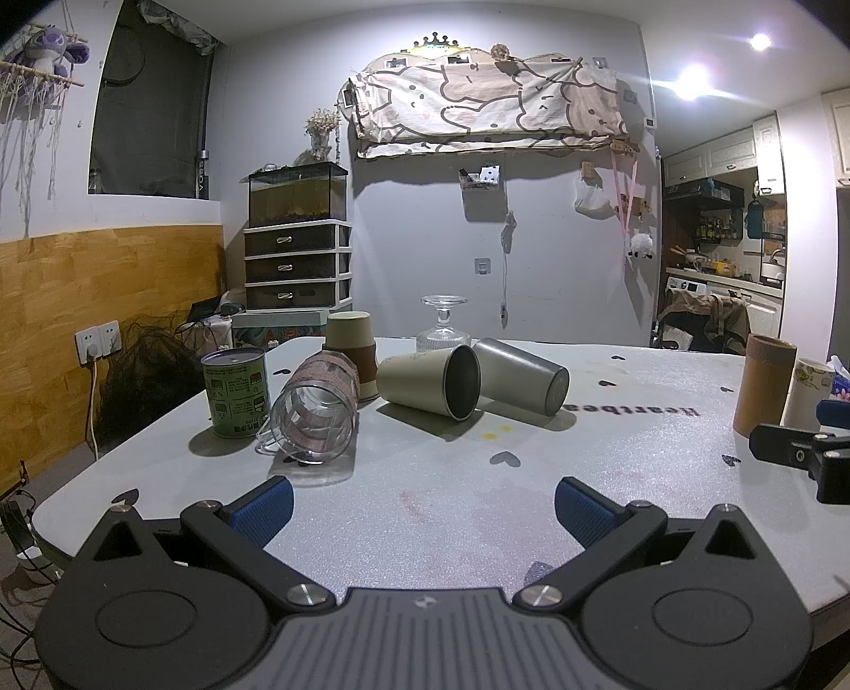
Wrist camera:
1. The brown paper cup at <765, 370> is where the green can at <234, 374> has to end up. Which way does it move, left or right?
right
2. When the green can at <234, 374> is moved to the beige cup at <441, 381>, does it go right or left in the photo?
right
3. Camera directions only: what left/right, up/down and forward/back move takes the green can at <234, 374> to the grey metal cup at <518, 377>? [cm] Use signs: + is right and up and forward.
(+29.4, -0.1, +7.0)
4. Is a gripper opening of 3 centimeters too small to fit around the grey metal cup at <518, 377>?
Yes.
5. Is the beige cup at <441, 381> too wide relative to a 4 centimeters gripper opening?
Yes.
